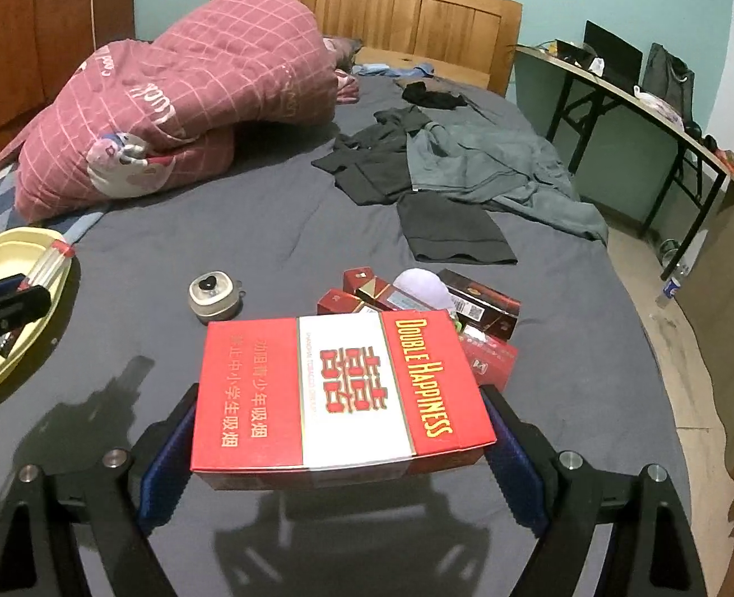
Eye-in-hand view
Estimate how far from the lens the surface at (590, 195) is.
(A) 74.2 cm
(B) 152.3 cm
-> (B) 152.3 cm
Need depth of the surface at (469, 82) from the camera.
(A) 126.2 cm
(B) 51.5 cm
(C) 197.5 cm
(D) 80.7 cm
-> (A) 126.2 cm
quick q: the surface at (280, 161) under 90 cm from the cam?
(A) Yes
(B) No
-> (A) Yes
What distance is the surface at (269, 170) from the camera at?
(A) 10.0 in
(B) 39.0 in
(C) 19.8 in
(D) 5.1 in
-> (C) 19.8 in
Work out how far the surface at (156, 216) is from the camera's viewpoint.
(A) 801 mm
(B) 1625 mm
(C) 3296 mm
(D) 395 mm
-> (D) 395 mm
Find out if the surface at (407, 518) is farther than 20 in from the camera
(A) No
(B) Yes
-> (A) No
